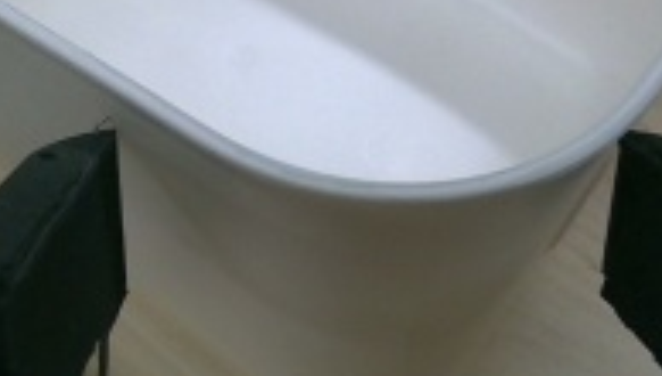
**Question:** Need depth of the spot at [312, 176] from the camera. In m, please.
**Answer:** about 0.072m

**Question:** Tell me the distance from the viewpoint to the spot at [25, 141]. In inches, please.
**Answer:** about 6.7in

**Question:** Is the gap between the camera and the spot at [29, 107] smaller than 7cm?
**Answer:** no

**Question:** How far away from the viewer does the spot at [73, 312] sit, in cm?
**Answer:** about 7.8cm

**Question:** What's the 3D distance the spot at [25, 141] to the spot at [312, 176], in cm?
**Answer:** about 12.1cm

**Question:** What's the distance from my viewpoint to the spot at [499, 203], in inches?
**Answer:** about 3.0in

